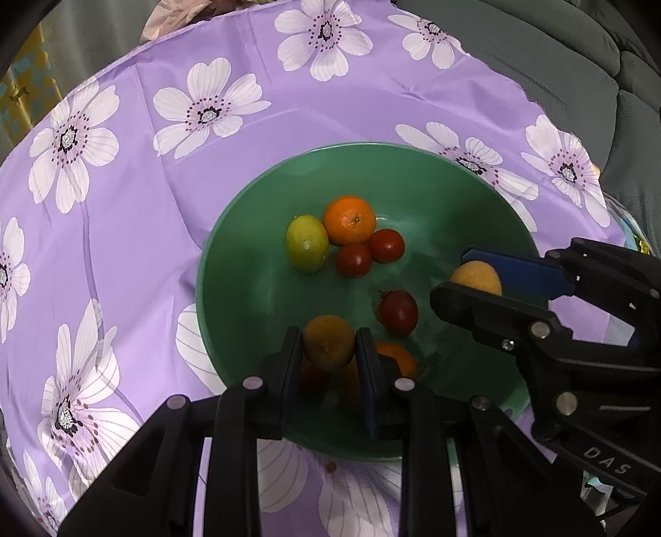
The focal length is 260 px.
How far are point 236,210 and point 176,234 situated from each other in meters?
0.121

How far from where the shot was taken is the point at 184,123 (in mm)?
373

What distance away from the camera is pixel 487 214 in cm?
16.0

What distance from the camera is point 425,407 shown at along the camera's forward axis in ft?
0.210

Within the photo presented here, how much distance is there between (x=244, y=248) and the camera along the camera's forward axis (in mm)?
172

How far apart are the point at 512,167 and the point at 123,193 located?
0.626 meters

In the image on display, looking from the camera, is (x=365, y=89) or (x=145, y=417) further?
(x=365, y=89)

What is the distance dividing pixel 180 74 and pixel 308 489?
2.046 feet

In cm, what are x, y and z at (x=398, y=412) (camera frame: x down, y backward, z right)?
(4.4, -6.8, 2.1)

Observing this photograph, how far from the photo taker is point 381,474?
4.57 inches

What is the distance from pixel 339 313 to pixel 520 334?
0.459 ft

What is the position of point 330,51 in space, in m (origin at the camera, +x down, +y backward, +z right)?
(-0.484, -0.418, 0.000)

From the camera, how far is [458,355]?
162mm

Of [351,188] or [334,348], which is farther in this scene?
[351,188]

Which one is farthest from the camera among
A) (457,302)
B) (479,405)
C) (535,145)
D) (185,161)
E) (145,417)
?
(535,145)

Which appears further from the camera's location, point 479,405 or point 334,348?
point 334,348

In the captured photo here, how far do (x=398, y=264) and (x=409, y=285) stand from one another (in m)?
0.021

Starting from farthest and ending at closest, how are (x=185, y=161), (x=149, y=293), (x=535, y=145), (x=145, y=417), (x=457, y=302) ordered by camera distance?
(x=535, y=145), (x=185, y=161), (x=149, y=293), (x=145, y=417), (x=457, y=302)

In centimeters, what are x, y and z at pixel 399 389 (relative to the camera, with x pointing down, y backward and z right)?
(3.9, -7.4, 2.2)

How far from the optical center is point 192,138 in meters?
0.352

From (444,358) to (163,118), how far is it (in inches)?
21.84

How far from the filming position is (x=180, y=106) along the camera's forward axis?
1.171 feet

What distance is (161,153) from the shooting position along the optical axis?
0.341 metres
